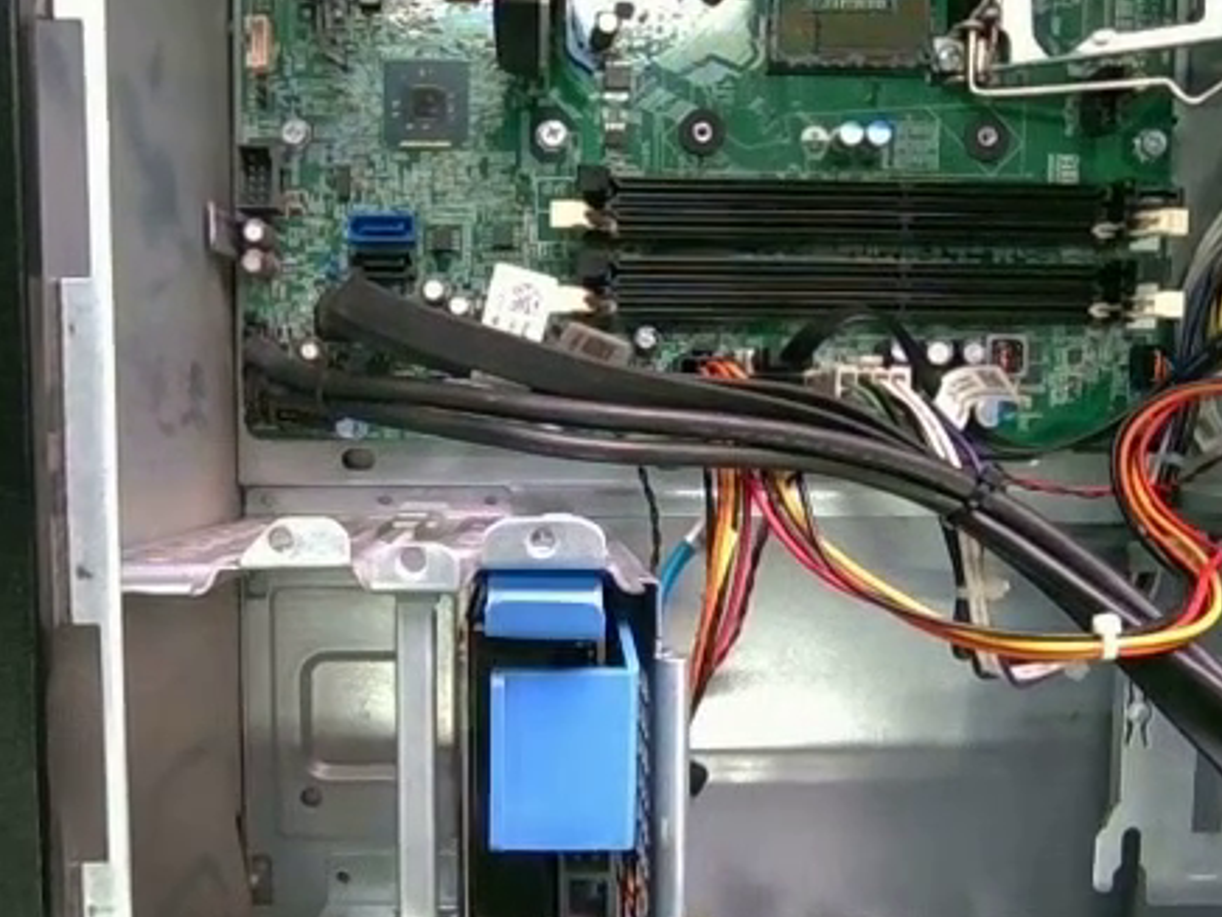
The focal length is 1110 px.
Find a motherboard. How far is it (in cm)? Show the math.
Pixel: (620, 105)
Endpoints: (239, 147), (1170, 147)
Span in pixels = 1170 - 239 = 931 px
True span ≈ 24.1 cm
Distance from the camera = focal length × true span / span in pixels = 1110 × 24.1 / 931 = 28.7 cm
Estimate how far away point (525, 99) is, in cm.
28.6
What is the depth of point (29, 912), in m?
0.140
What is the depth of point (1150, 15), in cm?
28.1
